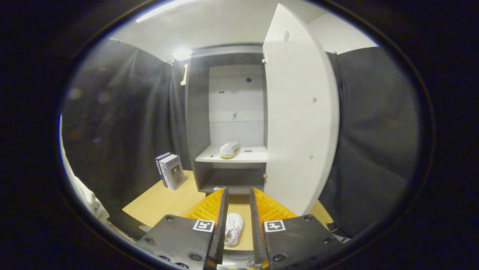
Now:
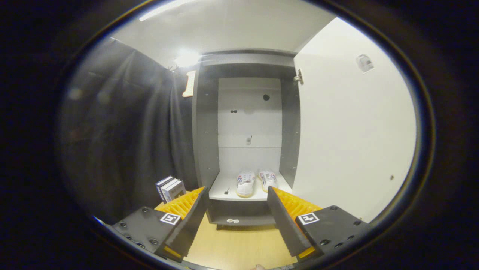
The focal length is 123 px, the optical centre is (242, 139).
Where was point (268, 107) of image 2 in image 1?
[251, 88]
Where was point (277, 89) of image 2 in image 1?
[258, 73]
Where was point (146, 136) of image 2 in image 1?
[149, 119]
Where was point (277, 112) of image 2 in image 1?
[258, 91]
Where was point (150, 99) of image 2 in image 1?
[152, 88]
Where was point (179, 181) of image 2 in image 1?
[176, 156]
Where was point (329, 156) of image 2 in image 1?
[282, 112]
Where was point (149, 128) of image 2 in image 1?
[151, 112]
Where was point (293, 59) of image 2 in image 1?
[262, 46]
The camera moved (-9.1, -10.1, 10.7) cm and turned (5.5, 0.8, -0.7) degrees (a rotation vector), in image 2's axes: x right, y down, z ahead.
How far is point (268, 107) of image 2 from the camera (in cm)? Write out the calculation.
Match in image 1: (251, 88)
Lens distortion: too large to triangulate
Estimated depth ≈ 62.2 cm
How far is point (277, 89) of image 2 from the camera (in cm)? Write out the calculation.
Match in image 1: (258, 73)
Lens distortion: too large to triangulate
Estimated depth ≈ 60.8 cm
